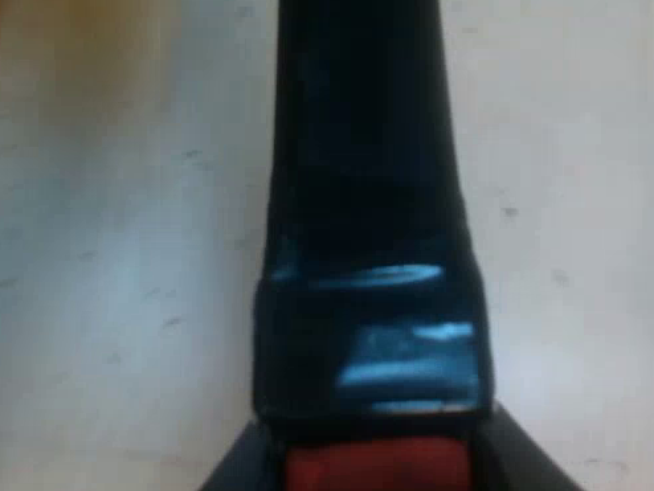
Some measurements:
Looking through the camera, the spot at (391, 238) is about 9.3 cm away.
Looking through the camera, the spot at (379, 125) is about 9.9 cm away.
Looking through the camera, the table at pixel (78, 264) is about 24.8 cm away.
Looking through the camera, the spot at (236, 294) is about 24.7 cm away.
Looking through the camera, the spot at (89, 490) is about 23.4 cm away.
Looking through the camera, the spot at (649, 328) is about 24.8 cm away.
